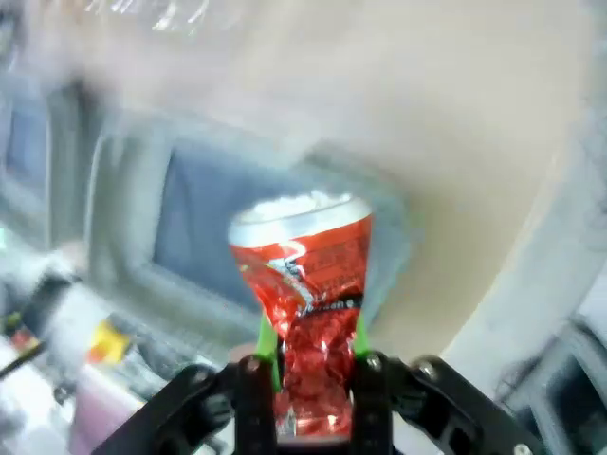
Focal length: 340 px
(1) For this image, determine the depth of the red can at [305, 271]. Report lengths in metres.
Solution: 0.11 m
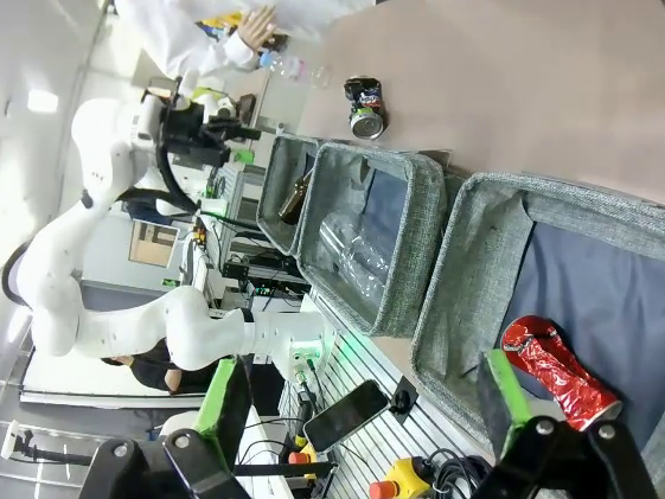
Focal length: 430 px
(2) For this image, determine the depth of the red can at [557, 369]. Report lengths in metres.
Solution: 0.31 m
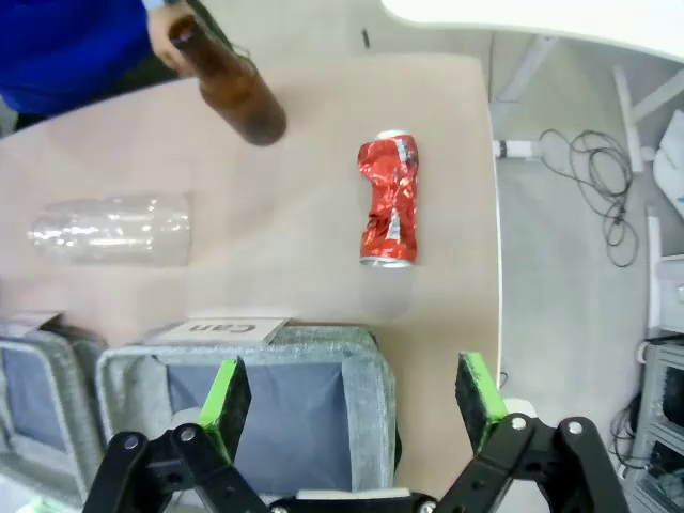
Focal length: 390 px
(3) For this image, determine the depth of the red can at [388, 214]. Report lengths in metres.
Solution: 0.35 m
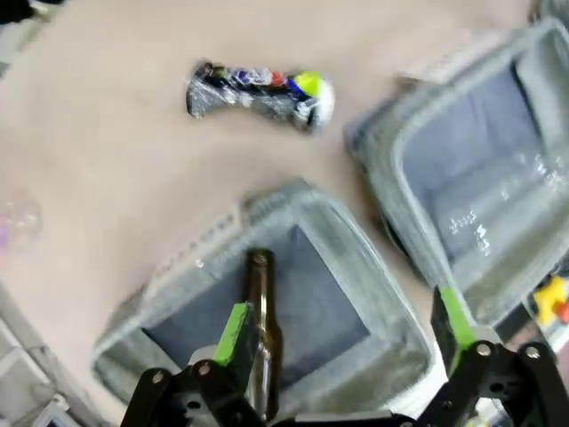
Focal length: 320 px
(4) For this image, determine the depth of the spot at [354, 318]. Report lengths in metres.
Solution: 0.34 m
